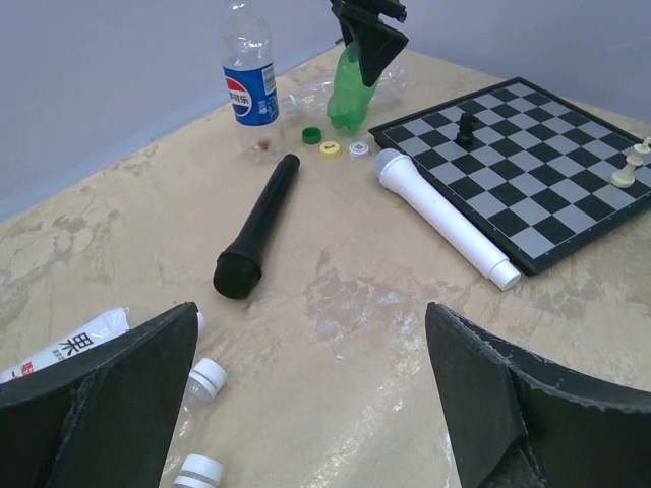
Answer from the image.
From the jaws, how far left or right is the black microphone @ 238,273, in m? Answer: Just about 0.085 m left.
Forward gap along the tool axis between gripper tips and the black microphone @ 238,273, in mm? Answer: 166 mm forward.
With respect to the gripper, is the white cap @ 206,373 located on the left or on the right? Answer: left
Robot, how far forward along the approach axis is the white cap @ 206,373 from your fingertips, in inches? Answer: About 2.5 in.
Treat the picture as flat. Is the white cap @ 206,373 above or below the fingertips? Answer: In the picture, the white cap @ 206,373 is below the fingertips.
